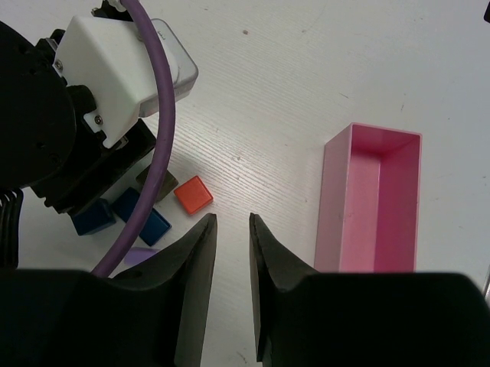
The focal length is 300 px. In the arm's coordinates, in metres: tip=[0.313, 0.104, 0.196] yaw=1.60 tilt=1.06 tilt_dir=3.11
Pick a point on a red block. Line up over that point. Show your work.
Red block: at (193, 194)
Where the gripper would land: (223, 230)
Gap right in the picture ≈ -0.032 m
Gap up in the picture ≈ 0.035 m
Picture right, in the arm's axes = (cos(yaw), sin(yaw)) = (cos(1.60), sin(1.60)) = (-0.029, 1.000)
Picture up, in the arm's axes = (-sin(yaw), cos(yaw)) = (-1.000, -0.029)
Move = gap right * picture right + gap up * picture up = -0.032 * (-0.029, 1.000) + 0.035 * (-1.000, -0.029) = (-0.034, -0.033) m
Target = tip + move = (0.313, 0.104) + (-0.034, -0.033) = (0.279, 0.071) m
Length of the move = sqrt((-0.034)^2 + (-0.033)^2) = 0.047 m
Lined up already (within 0.02 m)? 0.047 >= 0.02, so no
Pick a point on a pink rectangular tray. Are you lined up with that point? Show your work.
Pink rectangular tray: at (371, 199)
Where the gripper would land: (223, 230)
Gap right in the picture ≈ 0.172 m
Gap up in the picture ≈ 0.037 m
Picture right, in the arm's axes = (cos(yaw), sin(yaw)) = (cos(1.60), sin(1.60)) = (-0.029, 1.000)
Picture up, in the arm's axes = (-sin(yaw), cos(yaw)) = (-1.000, -0.029)
Move = gap right * picture right + gap up * picture up = 0.172 * (-0.029, 1.000) + 0.037 * (-1.000, -0.029) = (-0.042, 0.171) m
Target = tip + move = (0.313, 0.104) + (-0.042, 0.171) = (0.271, 0.275) m
Length of the move = sqrt((-0.042)^2 + 0.171^2) = 0.176 m
Lined up (within 0.02 m)? 0.176 >= 0.02, so no
